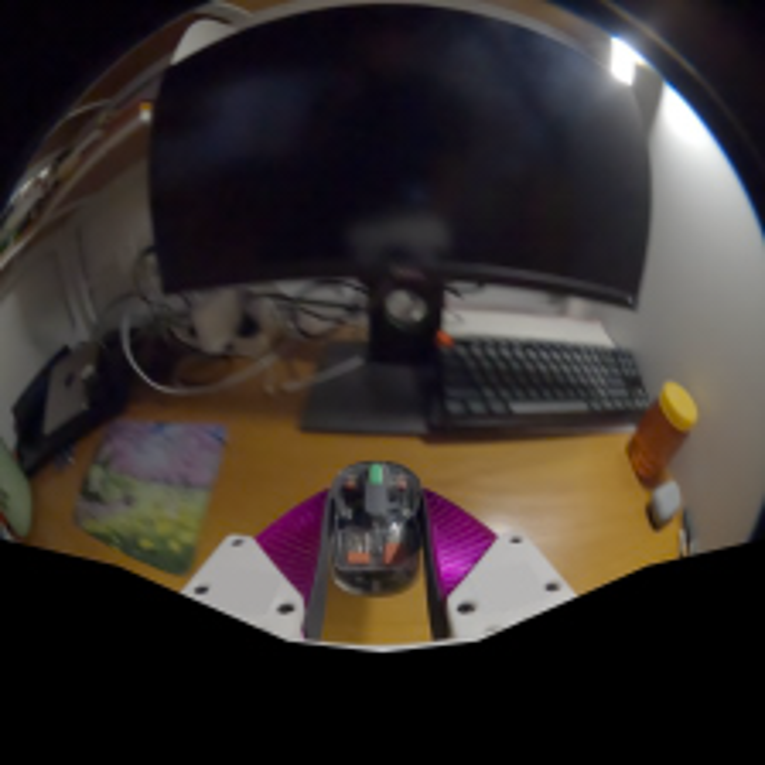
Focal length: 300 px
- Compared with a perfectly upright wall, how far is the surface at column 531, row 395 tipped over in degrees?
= 77
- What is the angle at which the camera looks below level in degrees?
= 41
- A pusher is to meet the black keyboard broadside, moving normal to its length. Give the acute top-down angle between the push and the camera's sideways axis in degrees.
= 89
